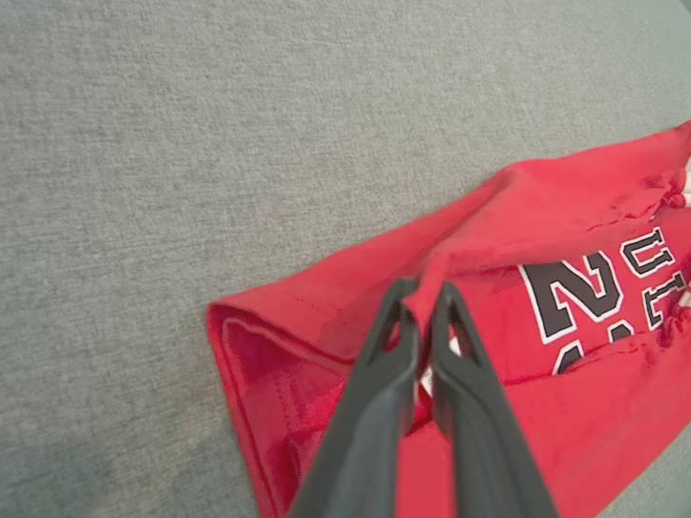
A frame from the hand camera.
Q1. What distance separates the spot at pixel <10, 480> from the camera? Use centimetres. Answer in a sentence.
A1. The camera is 12.0 centimetres from the spot at pixel <10, 480>.

Q2. How far away from the viewer does the spot at pixel <525, 16> sit? Use centimetres. Tell me briefly.
A2. Looks like 30.9 centimetres.

Q3. If I'm looking through this camera, how far away is the spot at pixel <518, 99>? Use centimetres. Tell me briefly.
A3. 26.8 centimetres from the camera.

Q4. Which sits closer to the camera, the spot at pixel <559, 431> or the spot at pixel <94, 89>, in this frame? Answer in a sentence.
A4. The spot at pixel <94, 89> is the nearer one.

Q5. Please report the distance between the lens and the spot at pixel <550, 373>. Use centimetres. Tell me briefly.
A5. Roughly 21.2 centimetres.

Q6. How much distance separates the camera from the spot at pixel <433, 59>? Use centimetres. Tell me briefly.
A6. Roughly 24.2 centimetres from the viewpoint.

